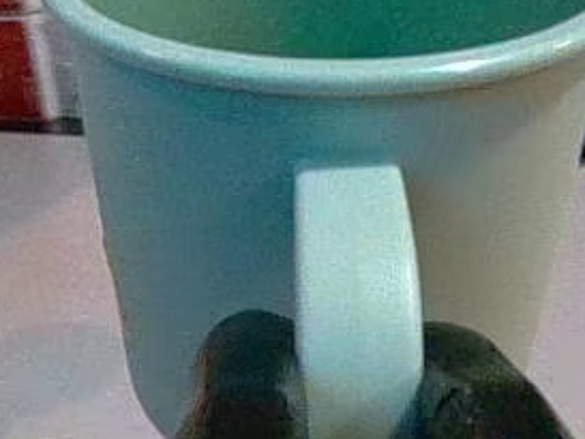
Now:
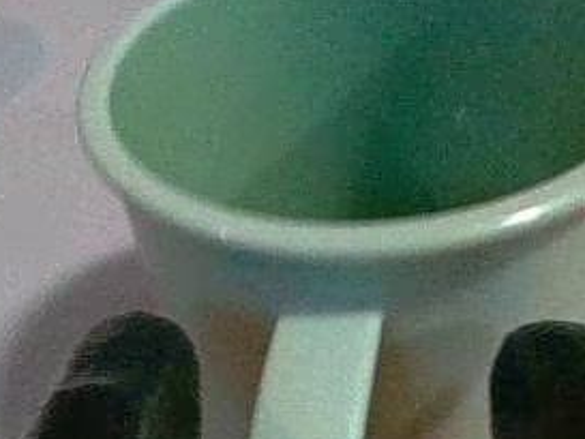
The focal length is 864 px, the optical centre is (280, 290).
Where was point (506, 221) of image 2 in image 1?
moved
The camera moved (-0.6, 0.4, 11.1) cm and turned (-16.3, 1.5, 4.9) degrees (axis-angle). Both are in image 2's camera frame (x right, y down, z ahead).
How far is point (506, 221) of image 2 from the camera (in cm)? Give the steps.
In image 1: it moved, so can't triangulate
Depth by eye ≈ 9.7 cm
